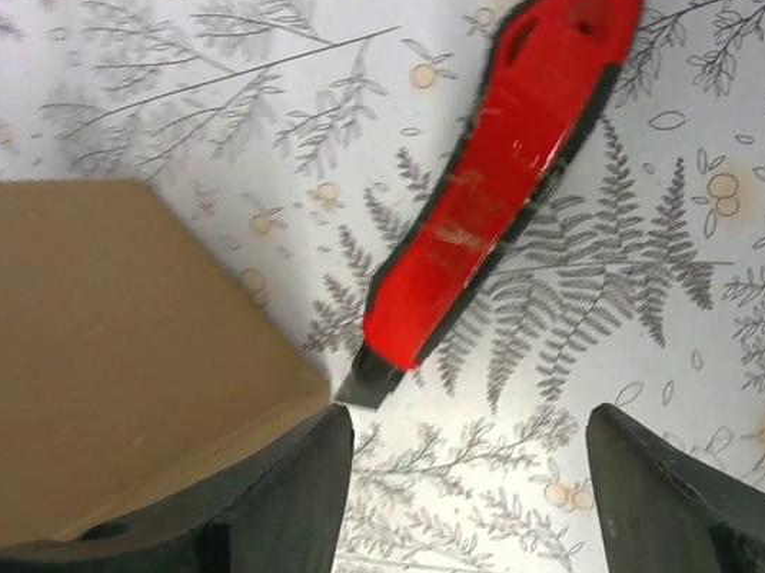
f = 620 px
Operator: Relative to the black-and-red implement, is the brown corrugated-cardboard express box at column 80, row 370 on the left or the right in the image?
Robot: Left.
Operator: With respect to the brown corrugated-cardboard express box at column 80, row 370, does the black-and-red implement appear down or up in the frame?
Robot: Up.
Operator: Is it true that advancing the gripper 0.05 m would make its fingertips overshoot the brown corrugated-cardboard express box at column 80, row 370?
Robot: Yes.
